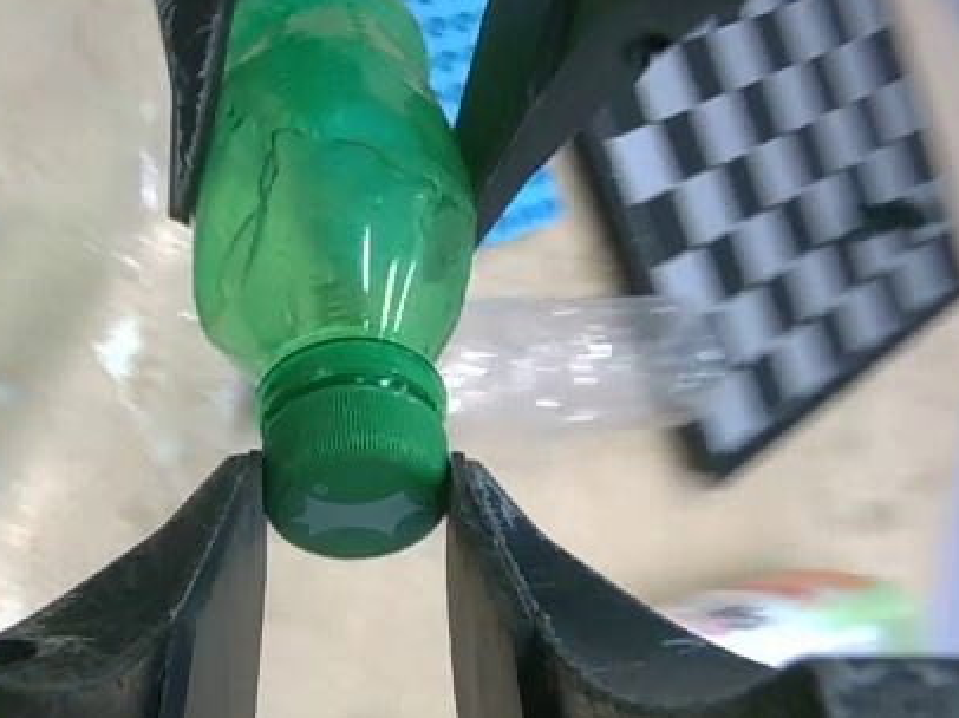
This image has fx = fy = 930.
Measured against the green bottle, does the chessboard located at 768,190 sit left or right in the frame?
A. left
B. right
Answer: B
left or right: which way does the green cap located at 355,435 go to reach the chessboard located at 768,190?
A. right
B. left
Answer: A
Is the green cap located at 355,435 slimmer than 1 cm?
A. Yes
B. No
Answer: B
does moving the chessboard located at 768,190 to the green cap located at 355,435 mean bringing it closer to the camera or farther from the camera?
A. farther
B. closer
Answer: B
